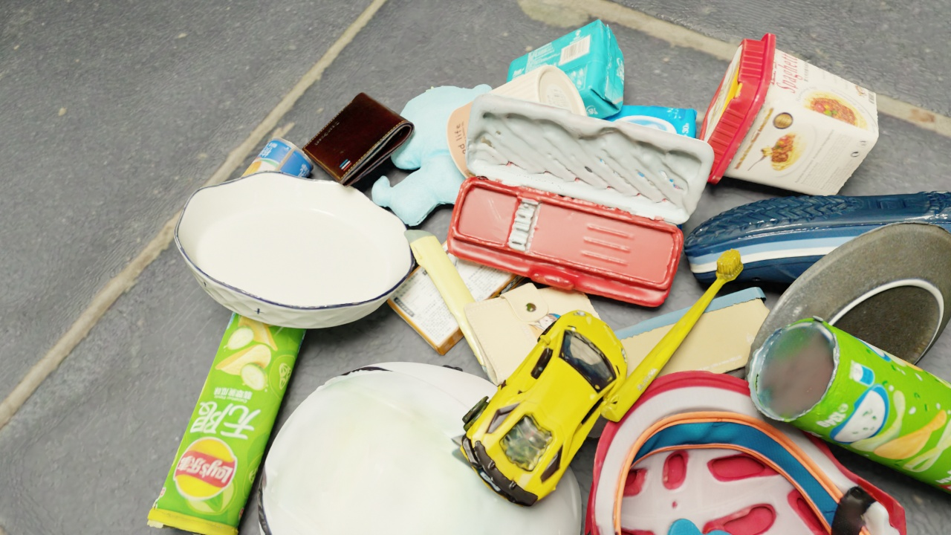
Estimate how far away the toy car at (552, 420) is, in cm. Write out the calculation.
Edge pixels: (617, 338), (483, 480)
Physical size across the line of sight ≈ 13.1 cm
Size in the image = √((617 − 483)² + (480 − 338)²) = 195 px
Focal length ≈ 680 px
Distance = focal length × physical size / size in the image = 680 × 13.1 / 195 = 45.7 cm
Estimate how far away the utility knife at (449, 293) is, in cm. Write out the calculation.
Edge pixels: (406, 230), (496, 378)
Physical size across the line of sight ≈ 15.3 cm
Size in the image = √((496 − 406)² + (378 − 230)²) = 173 px
Distance = focal length × physical size / size in the image = 680 × 15.3 / 173 = 60.1 cm
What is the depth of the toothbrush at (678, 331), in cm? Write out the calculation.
Edge pixels: (739, 253), (607, 419)
Physical size across the line of sight ≈ 15.3 cm
Size in the image = √((739 − 607)² + (419 − 253)²) = 212 px
Distance = focal length × physical size / size in the image = 680 × 15.3 / 212 = 49.1 cm
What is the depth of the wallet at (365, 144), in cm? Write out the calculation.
Edge pixels: (326, 172), (390, 109)
Physical size across the line of sight ≈ 9.5 cm
Size in the image = √((390 − 326)² + (172 − 109)²) = 90 px
Distance = focal length × physical size / size in the image = 680 × 9.5 / 90 = 71.8 cm
